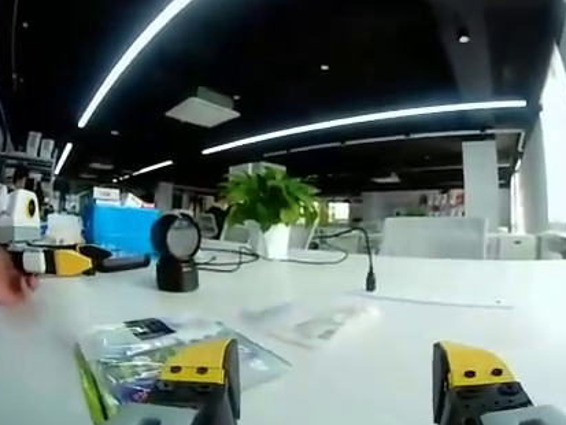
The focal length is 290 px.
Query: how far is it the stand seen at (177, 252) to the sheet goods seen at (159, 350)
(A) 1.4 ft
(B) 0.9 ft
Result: (B)
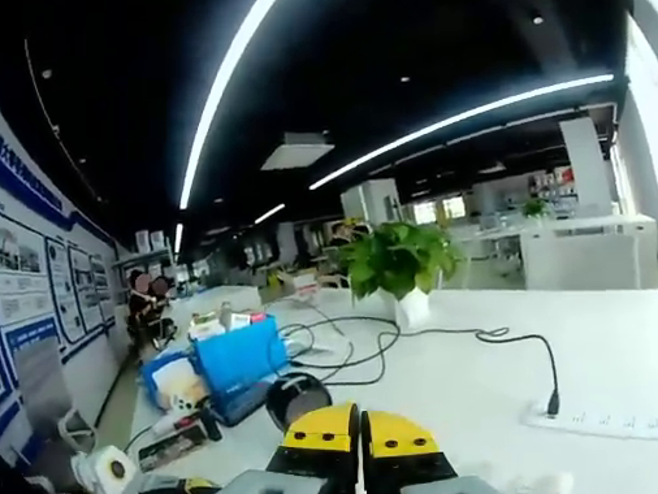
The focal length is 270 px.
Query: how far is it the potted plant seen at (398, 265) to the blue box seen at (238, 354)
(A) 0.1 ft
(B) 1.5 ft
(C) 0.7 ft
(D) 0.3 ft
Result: (B)
